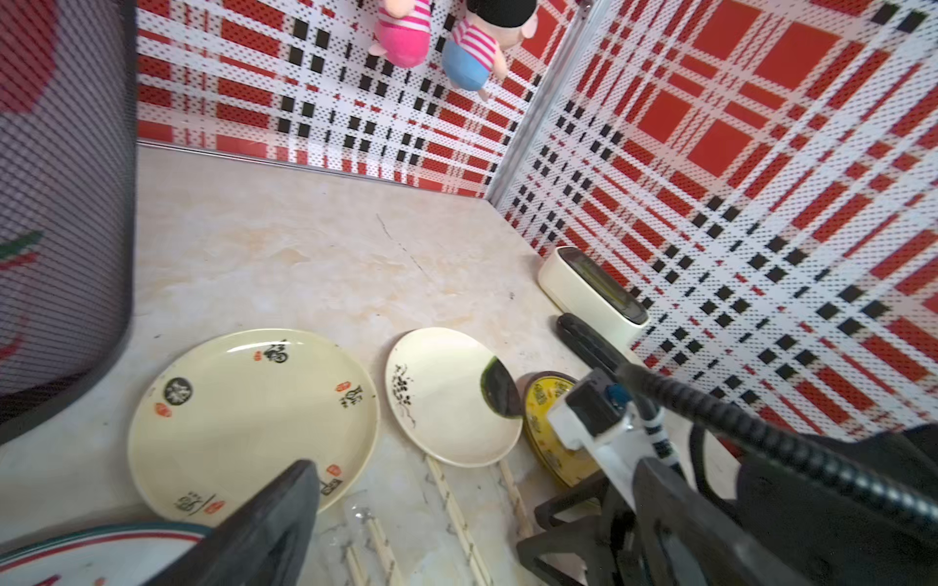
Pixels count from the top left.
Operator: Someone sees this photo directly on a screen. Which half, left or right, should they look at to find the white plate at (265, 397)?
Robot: left
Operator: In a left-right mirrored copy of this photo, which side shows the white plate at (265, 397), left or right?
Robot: right
